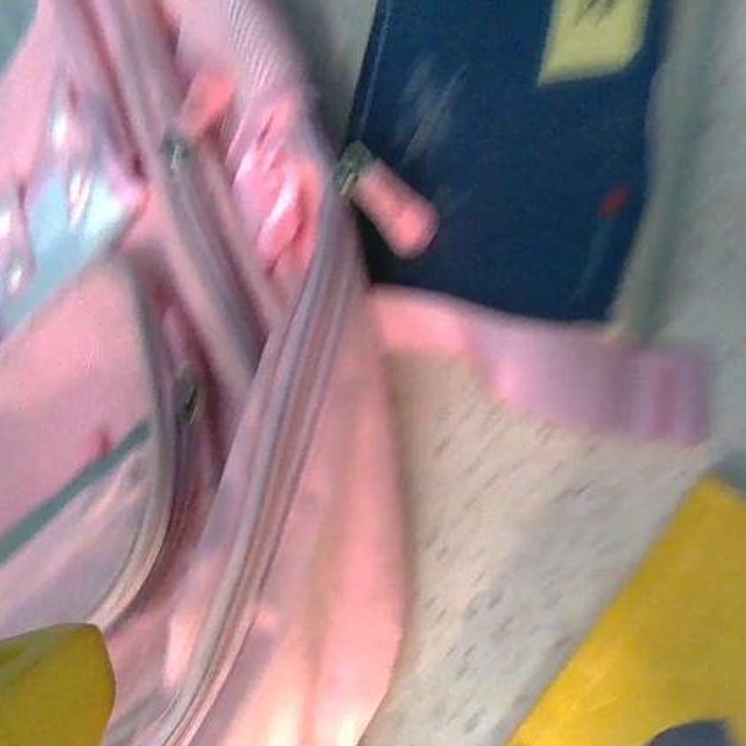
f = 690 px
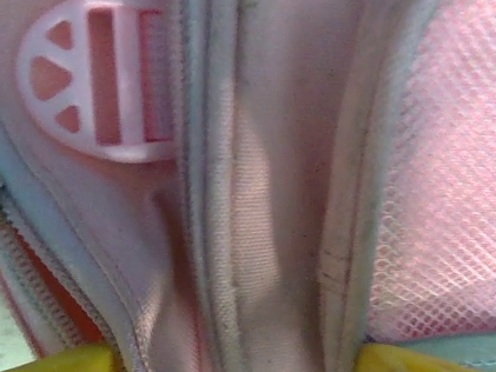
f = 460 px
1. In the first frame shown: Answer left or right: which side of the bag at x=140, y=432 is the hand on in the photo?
Right
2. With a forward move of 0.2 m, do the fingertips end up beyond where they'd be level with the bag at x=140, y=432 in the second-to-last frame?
Yep
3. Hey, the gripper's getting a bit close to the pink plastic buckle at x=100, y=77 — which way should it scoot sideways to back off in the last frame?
Right
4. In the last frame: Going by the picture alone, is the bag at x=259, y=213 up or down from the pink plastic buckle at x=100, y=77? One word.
Down
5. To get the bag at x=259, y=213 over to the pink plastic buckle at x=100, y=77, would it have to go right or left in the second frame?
Left
